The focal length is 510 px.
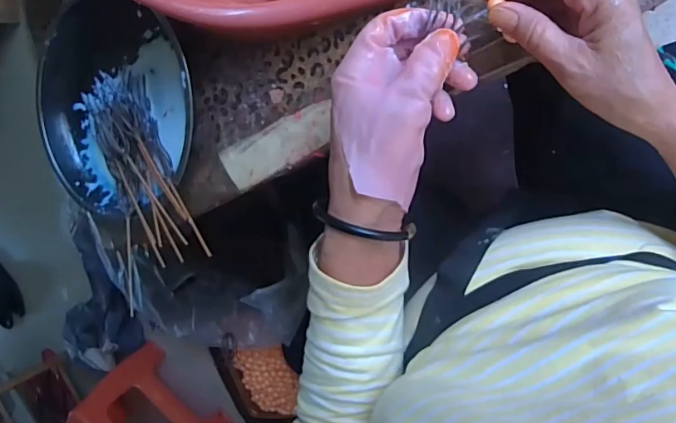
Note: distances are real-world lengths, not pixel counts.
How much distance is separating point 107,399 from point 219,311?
1.457ft

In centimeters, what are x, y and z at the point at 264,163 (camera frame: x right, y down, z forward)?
(-5.8, -3.7, 40.3)

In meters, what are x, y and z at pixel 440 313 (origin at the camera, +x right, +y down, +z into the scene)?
(0.070, 0.073, 0.354)

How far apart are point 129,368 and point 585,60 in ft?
3.743

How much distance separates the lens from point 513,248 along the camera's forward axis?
340 mm

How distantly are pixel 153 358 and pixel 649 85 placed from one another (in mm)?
1178

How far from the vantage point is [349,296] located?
308mm

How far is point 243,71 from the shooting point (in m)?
0.389

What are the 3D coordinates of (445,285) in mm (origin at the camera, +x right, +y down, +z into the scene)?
(74, 53, 354)

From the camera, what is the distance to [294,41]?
369mm

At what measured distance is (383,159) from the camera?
0.896 feet

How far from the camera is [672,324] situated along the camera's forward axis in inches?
8.48

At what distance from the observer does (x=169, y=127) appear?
1.401ft

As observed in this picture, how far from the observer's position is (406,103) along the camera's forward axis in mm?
271

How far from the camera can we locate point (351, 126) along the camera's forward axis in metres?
0.282
